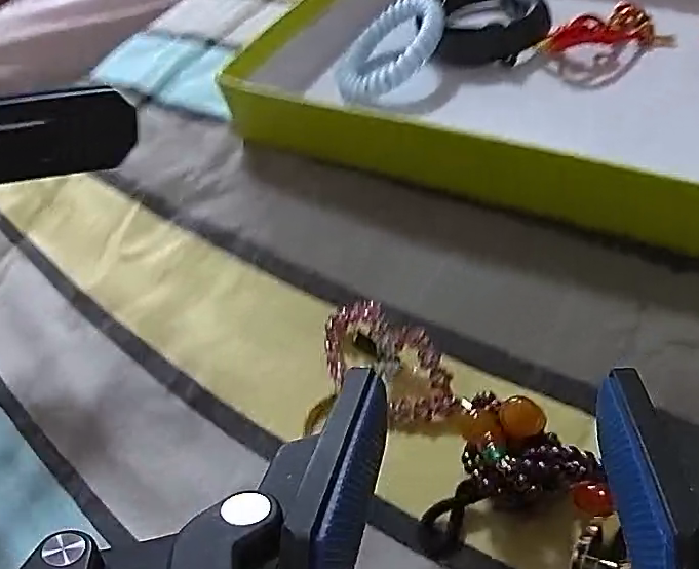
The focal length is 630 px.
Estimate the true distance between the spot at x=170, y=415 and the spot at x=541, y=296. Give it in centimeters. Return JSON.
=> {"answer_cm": 12.0}
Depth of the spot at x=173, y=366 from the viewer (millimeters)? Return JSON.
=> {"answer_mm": 205}
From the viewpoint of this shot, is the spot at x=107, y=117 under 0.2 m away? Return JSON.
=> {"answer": true}
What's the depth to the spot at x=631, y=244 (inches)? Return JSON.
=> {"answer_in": 6.8}
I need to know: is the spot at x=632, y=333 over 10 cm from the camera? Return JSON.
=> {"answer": true}
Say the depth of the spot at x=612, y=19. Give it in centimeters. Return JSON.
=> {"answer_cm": 23.1}
